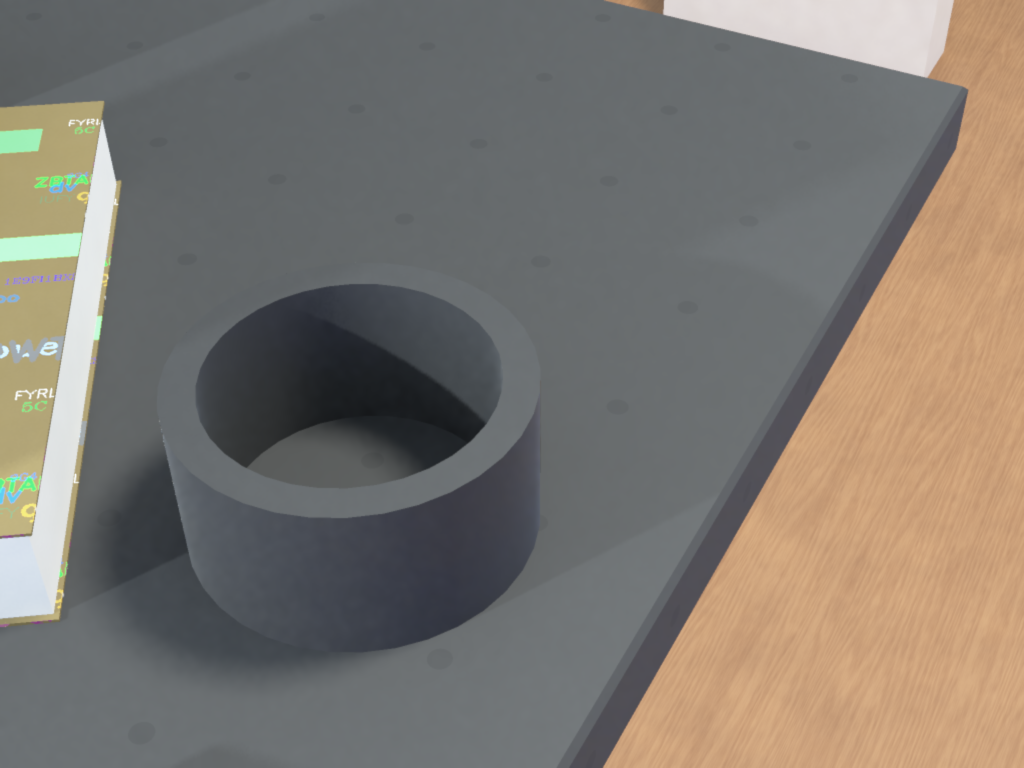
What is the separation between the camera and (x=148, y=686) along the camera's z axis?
0.371 metres

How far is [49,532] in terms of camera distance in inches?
15.32

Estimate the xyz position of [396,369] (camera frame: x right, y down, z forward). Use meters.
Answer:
(-0.032, -0.004, 0.428)

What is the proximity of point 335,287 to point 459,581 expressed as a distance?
0.291 feet

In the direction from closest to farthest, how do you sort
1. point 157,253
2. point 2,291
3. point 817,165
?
point 2,291 < point 157,253 < point 817,165

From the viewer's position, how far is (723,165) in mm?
534

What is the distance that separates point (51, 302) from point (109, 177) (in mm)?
99

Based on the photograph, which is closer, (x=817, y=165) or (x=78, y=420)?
(x=78, y=420)

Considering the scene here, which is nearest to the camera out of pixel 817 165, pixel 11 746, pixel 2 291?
pixel 11 746

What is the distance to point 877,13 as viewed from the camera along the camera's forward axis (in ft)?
6.546

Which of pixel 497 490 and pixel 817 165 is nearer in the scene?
pixel 497 490

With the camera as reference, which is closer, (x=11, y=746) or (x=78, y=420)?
(x=11, y=746)

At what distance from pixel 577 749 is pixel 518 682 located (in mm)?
23

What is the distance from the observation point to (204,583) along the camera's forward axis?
39.1 cm

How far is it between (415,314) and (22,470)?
0.355 feet

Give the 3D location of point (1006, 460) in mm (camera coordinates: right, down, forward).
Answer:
(486, 75, 1512)

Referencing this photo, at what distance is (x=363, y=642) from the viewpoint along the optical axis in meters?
0.375

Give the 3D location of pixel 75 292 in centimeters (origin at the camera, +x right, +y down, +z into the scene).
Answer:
(-12.6, -2.6, 44.5)

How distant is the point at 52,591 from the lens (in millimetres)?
387

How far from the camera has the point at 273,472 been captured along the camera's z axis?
0.424m

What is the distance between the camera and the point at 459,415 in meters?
0.428

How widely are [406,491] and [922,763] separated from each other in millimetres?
1010

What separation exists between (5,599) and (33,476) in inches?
1.25
